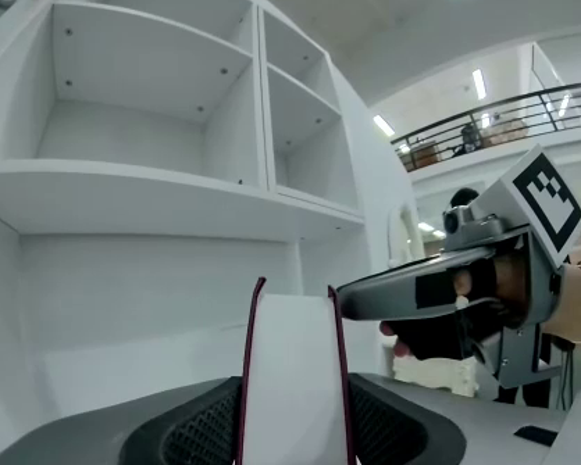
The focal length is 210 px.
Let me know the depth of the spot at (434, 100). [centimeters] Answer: 352.6 cm or so.
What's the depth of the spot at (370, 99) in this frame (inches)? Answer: 151.7 in, roughly.
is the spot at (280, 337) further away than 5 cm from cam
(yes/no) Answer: yes
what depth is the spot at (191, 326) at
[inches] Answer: Its depth is about 15.8 in.
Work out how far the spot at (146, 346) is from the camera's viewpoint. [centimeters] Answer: Depth: 32.9 cm.
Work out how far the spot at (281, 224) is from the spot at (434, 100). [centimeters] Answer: It comes to 498.0 cm.
